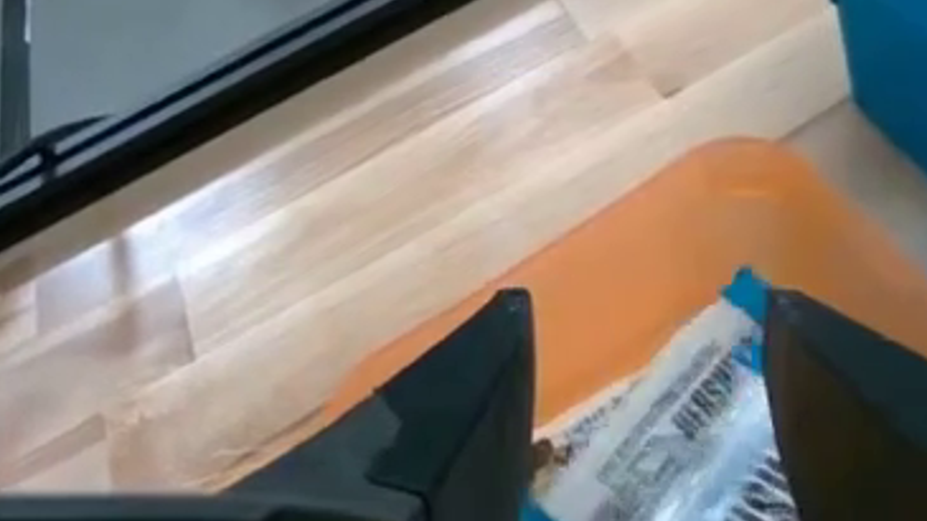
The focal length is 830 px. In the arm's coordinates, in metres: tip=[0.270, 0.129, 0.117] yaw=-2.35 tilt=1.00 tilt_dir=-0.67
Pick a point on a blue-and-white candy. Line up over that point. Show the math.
Blue-and-white candy: pixel (676, 481)
Spot straight below the gripper: (697, 514)
Gap right in the picture: about -0.005 m
Gap up in the picture: about 0.008 m
Picture right, in the arm's axes = (cos(yaw), sin(yaw)) = (cos(-2.35), sin(-2.35)) = (-0.703, -0.711)
Picture up, in the arm's axes = (-sin(yaw), cos(yaw)) = (0.711, -0.703)
Move = gap right * picture right + gap up * picture up = -0.005 * (-0.703, -0.711) + 0.008 * (0.711, -0.703) = (0.009, -0.002) m
Target = tip + move = (0.270, 0.129) + (0.009, -0.002) = (0.279, 0.127) m
Length of the move = sqrt(0.009^2 + (-0.002)^2) = 0.009 m
Lined up before moving (within 0.02 m)? 0.009 < 0.02, so yes
